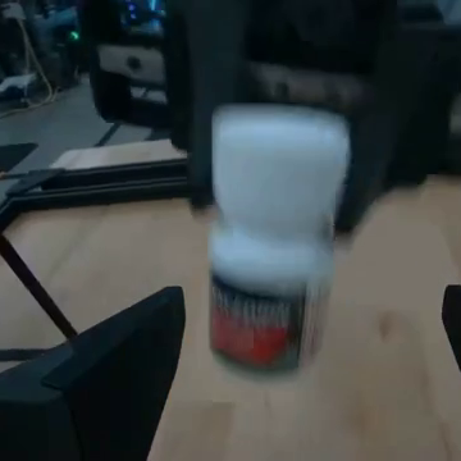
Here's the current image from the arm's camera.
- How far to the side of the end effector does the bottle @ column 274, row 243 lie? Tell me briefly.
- It's 0.011 metres to the left.
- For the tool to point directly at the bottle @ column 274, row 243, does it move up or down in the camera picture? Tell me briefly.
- Up from the camera's view.
